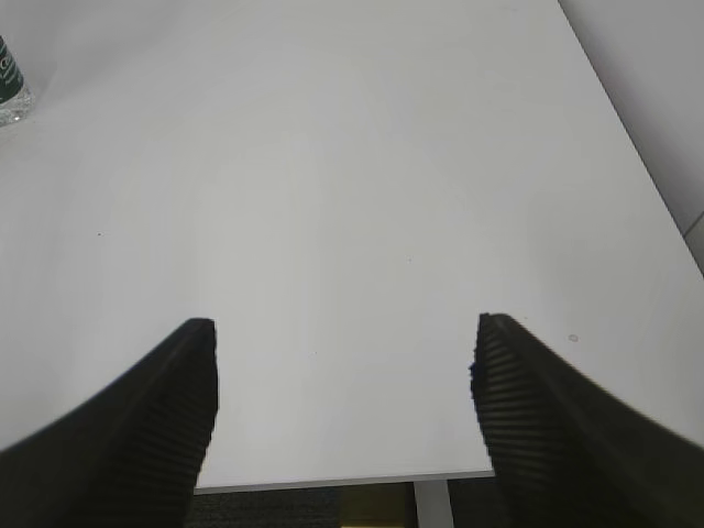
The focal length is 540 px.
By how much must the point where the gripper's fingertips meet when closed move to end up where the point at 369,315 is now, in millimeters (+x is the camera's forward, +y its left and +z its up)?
(267, -12, -26)

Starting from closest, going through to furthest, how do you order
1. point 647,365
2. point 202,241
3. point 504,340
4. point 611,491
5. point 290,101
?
point 611,491 → point 504,340 → point 647,365 → point 202,241 → point 290,101

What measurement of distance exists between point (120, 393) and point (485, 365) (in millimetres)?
69

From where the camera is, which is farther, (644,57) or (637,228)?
(644,57)

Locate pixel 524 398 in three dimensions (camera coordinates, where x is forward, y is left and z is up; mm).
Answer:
(93, -29, -27)

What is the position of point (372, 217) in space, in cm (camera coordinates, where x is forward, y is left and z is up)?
(44.0, -1.5, 2.2)

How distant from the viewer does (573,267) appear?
16.51 inches

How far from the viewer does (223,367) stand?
0.361m

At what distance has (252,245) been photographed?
419mm

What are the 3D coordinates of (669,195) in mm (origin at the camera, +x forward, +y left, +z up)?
(499, -288, 44)

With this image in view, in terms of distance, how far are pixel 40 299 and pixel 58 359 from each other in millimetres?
52

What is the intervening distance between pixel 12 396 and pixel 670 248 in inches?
19.21

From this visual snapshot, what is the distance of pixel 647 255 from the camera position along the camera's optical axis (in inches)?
16.93

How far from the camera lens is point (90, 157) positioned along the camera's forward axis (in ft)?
1.534

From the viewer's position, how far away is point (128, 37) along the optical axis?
1.853 feet

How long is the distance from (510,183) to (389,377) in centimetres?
21.0

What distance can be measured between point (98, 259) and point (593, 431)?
0.402 meters

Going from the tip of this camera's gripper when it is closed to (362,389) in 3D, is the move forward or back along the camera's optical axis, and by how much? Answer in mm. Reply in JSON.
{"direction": "forward", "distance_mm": 235}

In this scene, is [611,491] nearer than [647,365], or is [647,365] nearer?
[611,491]

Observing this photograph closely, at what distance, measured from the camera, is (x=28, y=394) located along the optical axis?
34.7cm

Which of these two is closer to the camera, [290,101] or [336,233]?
[336,233]

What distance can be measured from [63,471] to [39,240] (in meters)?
0.406

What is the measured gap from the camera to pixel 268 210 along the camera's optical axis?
0.440 metres

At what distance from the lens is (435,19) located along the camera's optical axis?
0.608 meters

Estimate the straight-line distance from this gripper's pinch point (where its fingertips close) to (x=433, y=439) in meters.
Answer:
0.245

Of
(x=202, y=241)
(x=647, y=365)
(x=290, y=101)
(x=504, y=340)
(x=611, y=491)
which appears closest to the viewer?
(x=611, y=491)

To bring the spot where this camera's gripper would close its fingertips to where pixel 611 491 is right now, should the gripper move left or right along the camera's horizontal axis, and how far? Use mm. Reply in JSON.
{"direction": "right", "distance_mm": 31}
